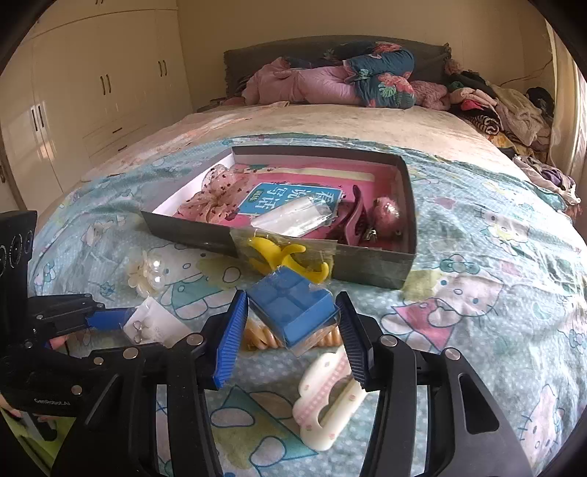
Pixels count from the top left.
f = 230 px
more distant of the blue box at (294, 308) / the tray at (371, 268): The tray
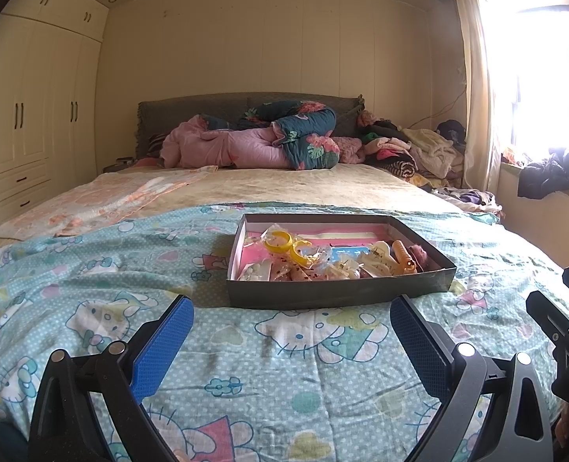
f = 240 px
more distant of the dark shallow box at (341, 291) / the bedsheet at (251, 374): The dark shallow box
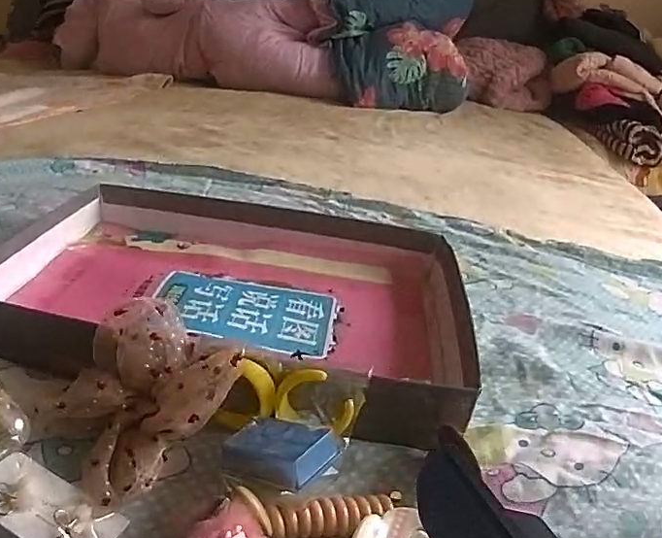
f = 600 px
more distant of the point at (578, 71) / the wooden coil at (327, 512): The point at (578, 71)
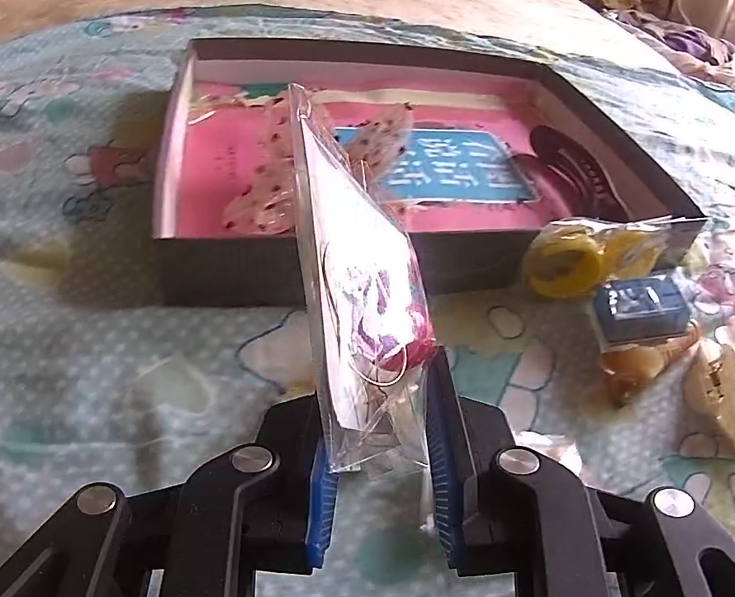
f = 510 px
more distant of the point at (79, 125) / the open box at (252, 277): The point at (79, 125)
